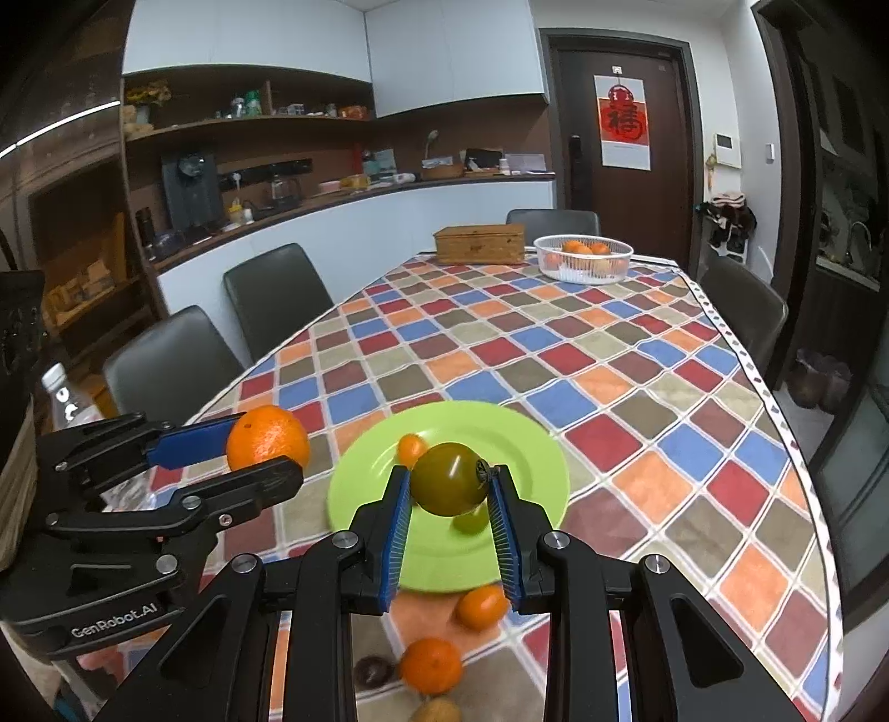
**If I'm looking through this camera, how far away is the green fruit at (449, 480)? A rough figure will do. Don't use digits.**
Eleven centimetres.

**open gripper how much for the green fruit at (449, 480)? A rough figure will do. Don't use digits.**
Three centimetres.

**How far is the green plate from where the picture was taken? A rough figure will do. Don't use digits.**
Twenty-four centimetres.

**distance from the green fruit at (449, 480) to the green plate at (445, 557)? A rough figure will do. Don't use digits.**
Seventeen centimetres.

